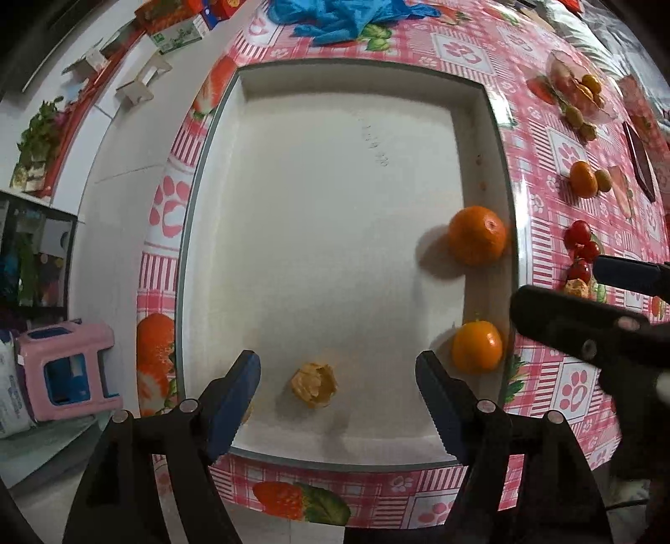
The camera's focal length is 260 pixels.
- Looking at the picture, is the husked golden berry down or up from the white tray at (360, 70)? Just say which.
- down
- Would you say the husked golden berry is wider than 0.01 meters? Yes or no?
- yes
